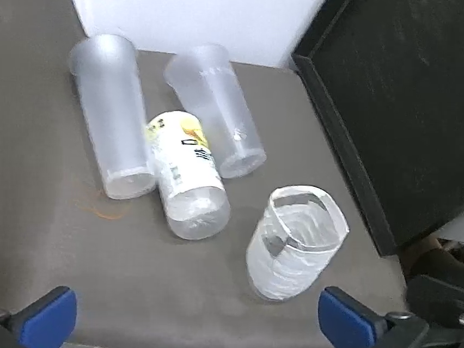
1. How wide is the white label @ <179, 147>, so I know how far to open the claw? Reply in plain English.
2.2 inches
2. How broad is the frosted translucent plastic cup @ <104, 66>? Reply in plain English.
Somewhere near 2.6 inches.
